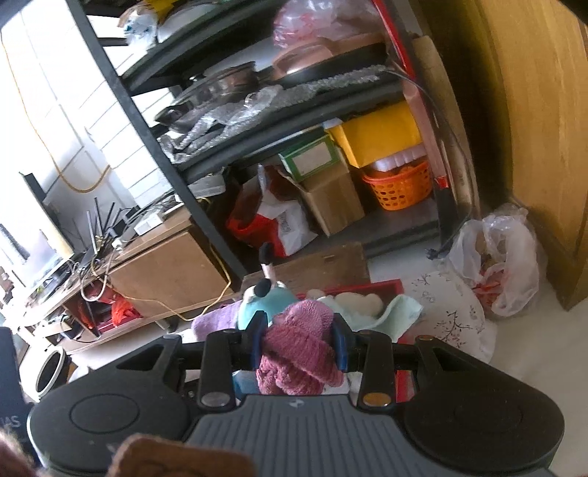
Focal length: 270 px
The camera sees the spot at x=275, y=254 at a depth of 78.6 centimeters.
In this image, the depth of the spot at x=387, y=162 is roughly 65.2 centimeters.
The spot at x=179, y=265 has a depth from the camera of 71.6 centimeters.
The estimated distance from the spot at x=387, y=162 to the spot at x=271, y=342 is 66.0 centimeters.
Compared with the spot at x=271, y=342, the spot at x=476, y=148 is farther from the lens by 58.5 centimeters.
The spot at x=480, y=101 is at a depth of 53.0 centimeters.
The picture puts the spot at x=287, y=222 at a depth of 73.6 centimeters.
